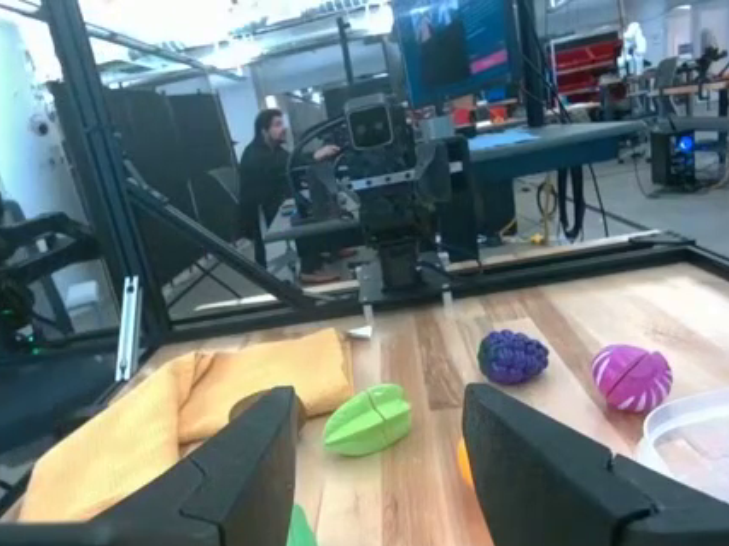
1. Does the light green ridged toy fruit @ column 369, row 420 surpass 0.02 m in width? Answer yes or no.
yes
2. Compute the real length of the light green ridged toy fruit @ column 369, row 420. In metres, please. Number only.
0.073
3. What's the range from the camera to the light green ridged toy fruit @ column 369, row 420, in metres? Number only.
0.434
